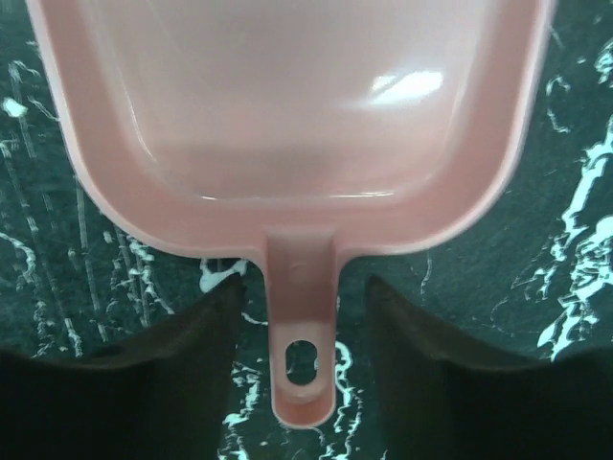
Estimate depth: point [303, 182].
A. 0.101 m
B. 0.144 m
B.
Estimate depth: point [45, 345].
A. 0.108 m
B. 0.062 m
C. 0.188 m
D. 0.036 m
C.
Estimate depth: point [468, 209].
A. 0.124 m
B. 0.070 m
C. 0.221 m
A.
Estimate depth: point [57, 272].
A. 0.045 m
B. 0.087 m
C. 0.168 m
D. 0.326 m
C.
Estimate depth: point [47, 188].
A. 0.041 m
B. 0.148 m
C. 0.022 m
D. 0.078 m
B.
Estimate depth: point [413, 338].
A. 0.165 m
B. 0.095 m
B.
